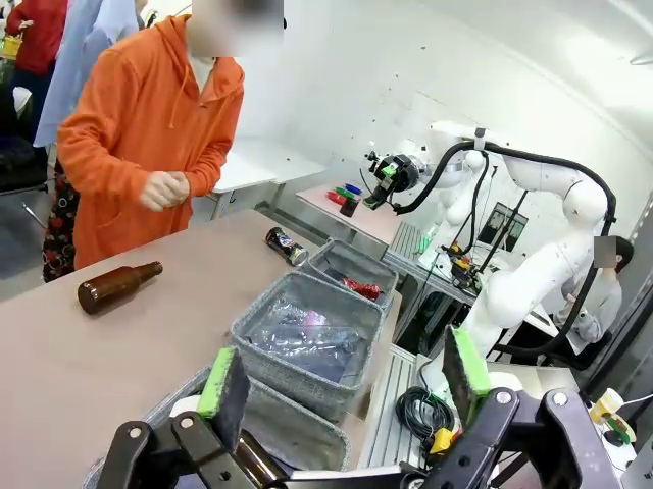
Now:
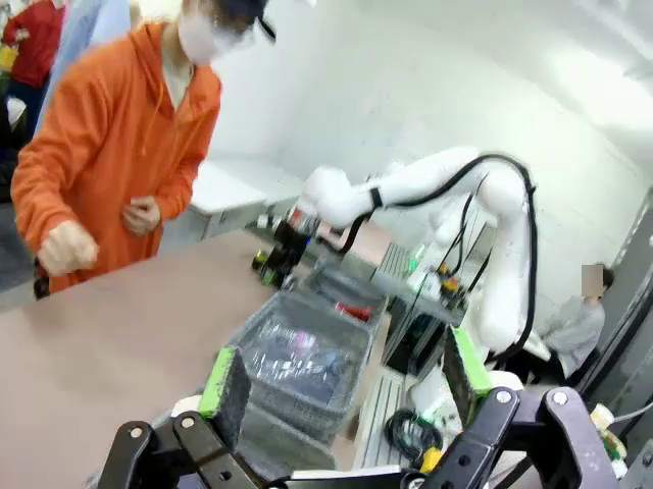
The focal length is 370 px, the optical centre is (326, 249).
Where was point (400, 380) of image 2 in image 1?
[411, 358]
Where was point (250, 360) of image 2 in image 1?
[260, 338]
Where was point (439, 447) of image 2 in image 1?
[450, 427]
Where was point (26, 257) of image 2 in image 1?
[34, 242]
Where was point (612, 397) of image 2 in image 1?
[622, 381]
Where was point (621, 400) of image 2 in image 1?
[631, 384]
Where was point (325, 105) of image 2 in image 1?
[334, 84]
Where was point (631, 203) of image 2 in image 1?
[642, 184]
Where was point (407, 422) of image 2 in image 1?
[418, 401]
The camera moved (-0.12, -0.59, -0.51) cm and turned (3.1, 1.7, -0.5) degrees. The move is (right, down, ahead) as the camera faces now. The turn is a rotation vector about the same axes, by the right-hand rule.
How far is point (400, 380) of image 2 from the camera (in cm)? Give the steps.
Match in image 1: (411, 358)
Lens distortion: too large to triangulate
Depth: about 111.6 cm
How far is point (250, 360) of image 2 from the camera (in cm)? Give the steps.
Match in image 1: (260, 338)
Lens distortion: small
Corrected for the turn = (260, 338) rotated by (-3.1, -1.7, 0.5) degrees = (247, 359)
Disparity in x = 247 - 250 = -3 px, too small to triangulate
Depth: about 64.7 cm
